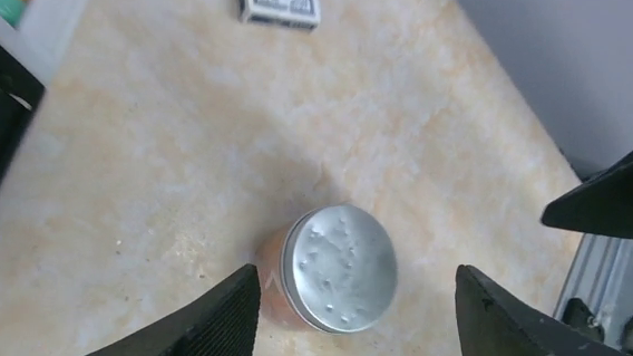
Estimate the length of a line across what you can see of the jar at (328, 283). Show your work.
Real span: about 7.7 cm
Edges: (321, 209), (333, 332)
Span in pixels = sqrt((333 - 321)^2 + (332 - 209)^2) = 124 px
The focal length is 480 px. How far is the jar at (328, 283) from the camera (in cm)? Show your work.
Depth = focal length * real span / span in pixels = 480 * 7.7 / 124 = 29.8 cm
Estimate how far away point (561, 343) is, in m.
0.088
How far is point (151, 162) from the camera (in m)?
0.318
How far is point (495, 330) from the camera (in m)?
0.106
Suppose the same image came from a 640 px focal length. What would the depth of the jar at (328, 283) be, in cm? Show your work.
Depth = focal length * real span / span in pixels = 640 * 7.7 / 124 = 39.7 cm
